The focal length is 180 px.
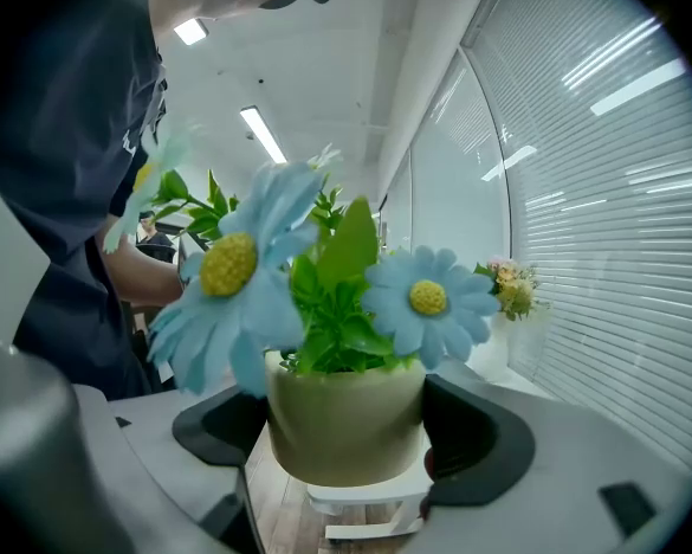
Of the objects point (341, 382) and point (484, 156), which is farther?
point (484, 156)

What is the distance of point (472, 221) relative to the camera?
68.8 cm

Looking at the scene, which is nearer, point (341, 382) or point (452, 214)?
point (341, 382)

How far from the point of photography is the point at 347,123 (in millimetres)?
1991

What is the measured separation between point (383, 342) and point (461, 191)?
3.236 feet

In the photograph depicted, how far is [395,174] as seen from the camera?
6.050 feet

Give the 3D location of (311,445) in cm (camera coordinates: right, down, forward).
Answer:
(-1.8, 8.4, 6.8)

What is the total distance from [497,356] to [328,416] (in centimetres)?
55.3

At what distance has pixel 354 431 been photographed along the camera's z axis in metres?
0.067

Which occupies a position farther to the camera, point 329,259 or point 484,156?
point 484,156

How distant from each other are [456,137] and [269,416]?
120.8 cm

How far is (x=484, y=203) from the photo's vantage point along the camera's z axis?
0.597 metres

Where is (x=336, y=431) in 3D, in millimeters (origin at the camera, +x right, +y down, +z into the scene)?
(-5, 72, 67)

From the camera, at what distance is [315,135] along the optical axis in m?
2.221

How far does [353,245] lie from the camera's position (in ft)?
0.279

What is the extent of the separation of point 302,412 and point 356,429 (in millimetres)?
27

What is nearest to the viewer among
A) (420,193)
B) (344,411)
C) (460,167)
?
(344,411)

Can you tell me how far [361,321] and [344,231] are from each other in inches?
1.70

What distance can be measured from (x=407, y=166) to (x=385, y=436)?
6.152ft

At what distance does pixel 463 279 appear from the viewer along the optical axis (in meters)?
0.084

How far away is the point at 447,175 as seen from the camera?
86.0cm

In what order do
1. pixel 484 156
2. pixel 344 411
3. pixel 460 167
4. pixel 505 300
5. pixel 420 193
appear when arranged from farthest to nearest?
pixel 420 193 > pixel 460 167 > pixel 484 156 > pixel 505 300 > pixel 344 411

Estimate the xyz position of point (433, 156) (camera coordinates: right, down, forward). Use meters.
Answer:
(0.572, -0.802, 0.998)
